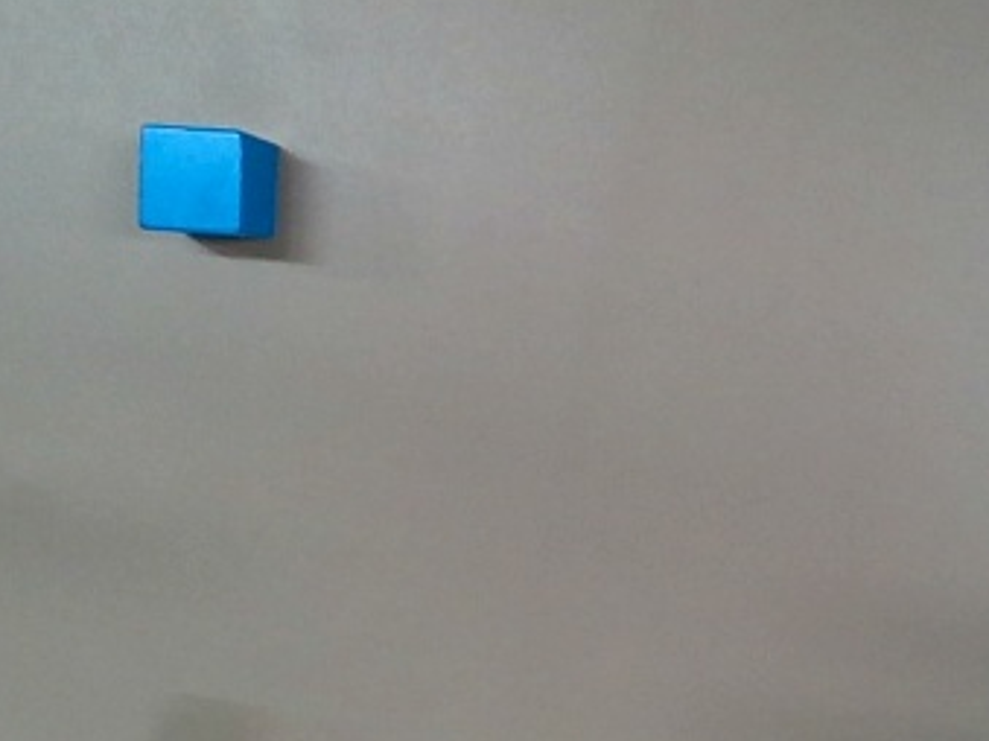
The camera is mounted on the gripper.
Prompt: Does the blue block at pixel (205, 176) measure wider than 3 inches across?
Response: no

